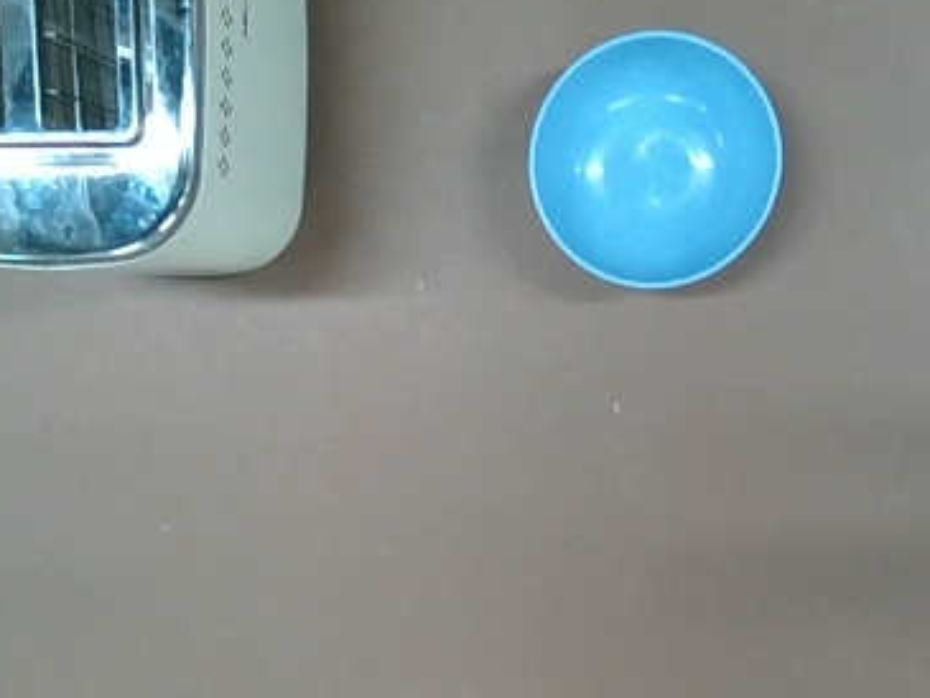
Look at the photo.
Looking at the picture, what's the actual width of the blue bowl?
1: 0.136 meters 2: 0.270 meters
1: 0.136 meters
